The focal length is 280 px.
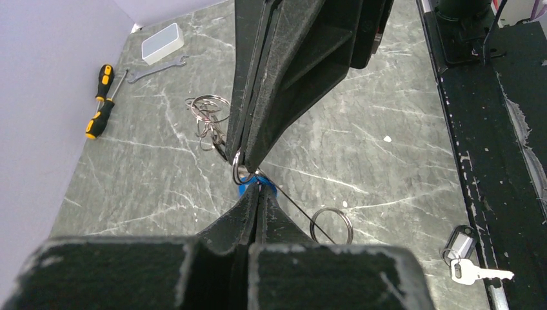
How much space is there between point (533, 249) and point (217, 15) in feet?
2.262

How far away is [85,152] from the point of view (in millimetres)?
614

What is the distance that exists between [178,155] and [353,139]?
0.308 metres

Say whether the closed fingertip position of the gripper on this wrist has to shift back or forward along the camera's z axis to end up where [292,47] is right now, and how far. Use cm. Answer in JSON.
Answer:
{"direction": "back", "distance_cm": 4.5}

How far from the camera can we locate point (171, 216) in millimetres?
455

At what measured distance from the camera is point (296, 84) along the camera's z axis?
13.5cm

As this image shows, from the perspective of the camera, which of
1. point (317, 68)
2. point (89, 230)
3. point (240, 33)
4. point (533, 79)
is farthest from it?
point (89, 230)

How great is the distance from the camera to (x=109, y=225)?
1.624 feet

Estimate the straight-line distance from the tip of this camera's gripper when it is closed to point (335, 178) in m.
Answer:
0.250

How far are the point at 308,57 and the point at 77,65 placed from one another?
714mm

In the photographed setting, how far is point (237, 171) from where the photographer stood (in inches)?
4.85

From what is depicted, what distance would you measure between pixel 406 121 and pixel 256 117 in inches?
12.89

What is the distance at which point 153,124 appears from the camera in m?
0.569

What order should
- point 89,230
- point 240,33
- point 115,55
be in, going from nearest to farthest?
point 240,33 < point 89,230 < point 115,55

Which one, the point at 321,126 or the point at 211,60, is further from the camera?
the point at 211,60

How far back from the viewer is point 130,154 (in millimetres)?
556

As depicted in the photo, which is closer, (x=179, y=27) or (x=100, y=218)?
(x=100, y=218)

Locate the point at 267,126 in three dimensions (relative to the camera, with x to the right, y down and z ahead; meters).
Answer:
(-0.002, -0.013, 0.118)

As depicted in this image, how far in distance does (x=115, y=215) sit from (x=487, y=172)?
0.570 metres

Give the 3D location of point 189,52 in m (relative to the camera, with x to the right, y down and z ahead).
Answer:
(-0.188, -0.236, 0.630)

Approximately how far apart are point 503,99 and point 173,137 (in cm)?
51.4

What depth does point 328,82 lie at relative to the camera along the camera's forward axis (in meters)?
0.145

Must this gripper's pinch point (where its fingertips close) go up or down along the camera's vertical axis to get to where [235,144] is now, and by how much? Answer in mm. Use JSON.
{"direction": "up", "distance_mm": 22}

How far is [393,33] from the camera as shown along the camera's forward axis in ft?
1.469

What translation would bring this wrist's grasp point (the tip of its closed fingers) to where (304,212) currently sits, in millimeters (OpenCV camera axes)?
(48, 58, 227)

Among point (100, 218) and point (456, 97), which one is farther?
point (100, 218)

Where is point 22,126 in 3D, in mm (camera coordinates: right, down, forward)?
(-478, -58, 527)
